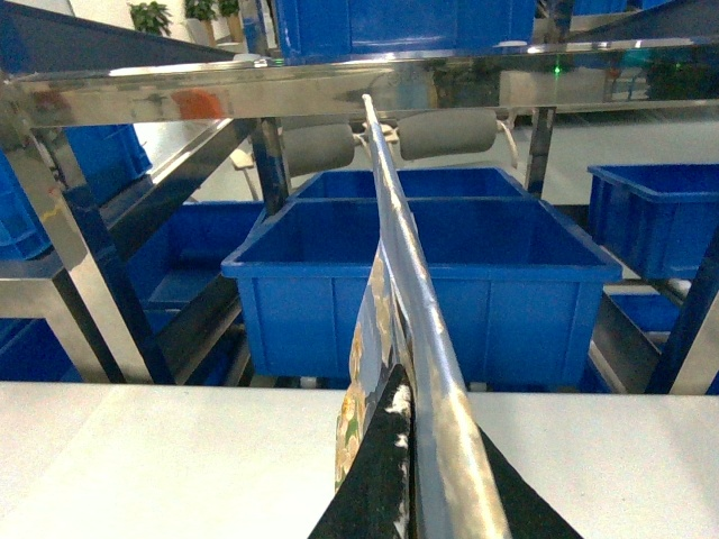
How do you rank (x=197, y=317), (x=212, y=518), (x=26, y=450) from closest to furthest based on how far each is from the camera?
(x=212, y=518) < (x=26, y=450) < (x=197, y=317)

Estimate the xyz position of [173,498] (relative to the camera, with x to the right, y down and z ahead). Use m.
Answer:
(-0.190, 0.214, 0.441)

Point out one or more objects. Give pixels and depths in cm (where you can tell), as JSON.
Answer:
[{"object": "flower gift bag", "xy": [365, 377]}, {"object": "pale-grey table", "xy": [167, 460], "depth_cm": 47.5}]

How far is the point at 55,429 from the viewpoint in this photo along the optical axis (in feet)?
1.69

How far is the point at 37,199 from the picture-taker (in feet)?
1.44

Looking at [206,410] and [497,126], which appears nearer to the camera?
[206,410]

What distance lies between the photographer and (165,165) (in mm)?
772

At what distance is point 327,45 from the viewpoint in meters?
0.60

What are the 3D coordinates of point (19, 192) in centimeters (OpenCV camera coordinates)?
(-42.2, -10.6, 54.8)

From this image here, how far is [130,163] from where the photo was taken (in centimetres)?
74.5

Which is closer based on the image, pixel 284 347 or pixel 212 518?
pixel 212 518

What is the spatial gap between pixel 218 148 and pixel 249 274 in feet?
1.48

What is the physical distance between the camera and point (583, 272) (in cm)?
50.9

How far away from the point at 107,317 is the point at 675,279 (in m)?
0.98

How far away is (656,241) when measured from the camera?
858 mm

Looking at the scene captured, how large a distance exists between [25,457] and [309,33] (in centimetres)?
60.5

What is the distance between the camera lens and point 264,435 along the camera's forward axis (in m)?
0.49

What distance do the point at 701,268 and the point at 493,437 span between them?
26.5cm
